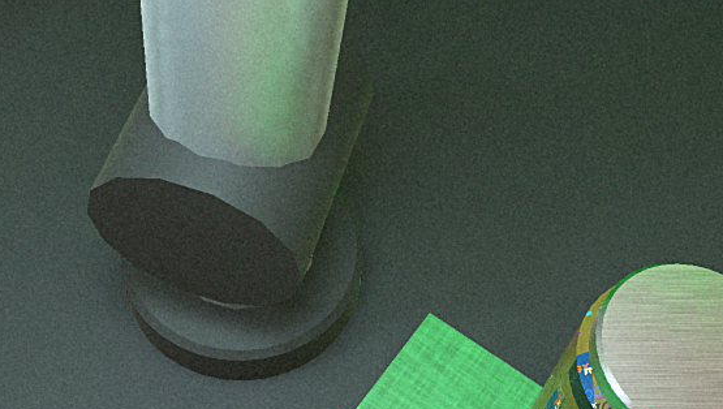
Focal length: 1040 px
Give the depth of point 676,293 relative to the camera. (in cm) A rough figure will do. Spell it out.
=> forty-three centimetres
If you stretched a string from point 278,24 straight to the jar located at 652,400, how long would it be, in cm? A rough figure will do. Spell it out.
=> twenty-one centimetres
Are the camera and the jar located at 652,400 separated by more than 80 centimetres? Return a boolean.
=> false
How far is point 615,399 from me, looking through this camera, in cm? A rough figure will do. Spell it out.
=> forty-one centimetres
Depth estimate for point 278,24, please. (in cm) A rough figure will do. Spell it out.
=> thirty-five centimetres
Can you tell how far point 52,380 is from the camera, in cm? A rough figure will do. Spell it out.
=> fifty-five centimetres
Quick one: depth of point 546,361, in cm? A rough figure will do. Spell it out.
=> fifty-seven centimetres
